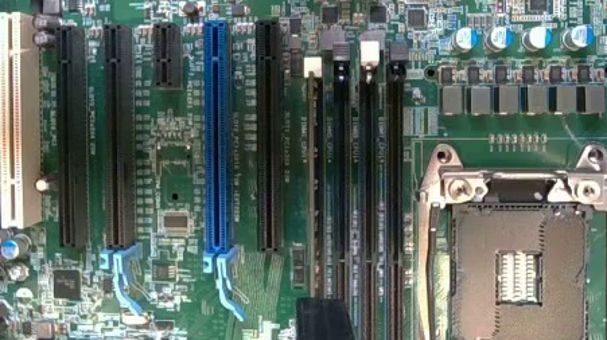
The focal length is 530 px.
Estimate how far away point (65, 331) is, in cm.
22.3
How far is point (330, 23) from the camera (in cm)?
21.0
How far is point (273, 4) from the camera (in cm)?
21.3
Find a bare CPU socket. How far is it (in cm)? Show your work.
Location: (518, 277)
Opposite edges: (454, 277), (584, 277)
Apparent span = 584 - 454 = 130 px
True span ≈ 4.9 cm
Distance from the camera = focal length · true span / apparent span = 530 · 4.9 / 130 = 20.0 cm
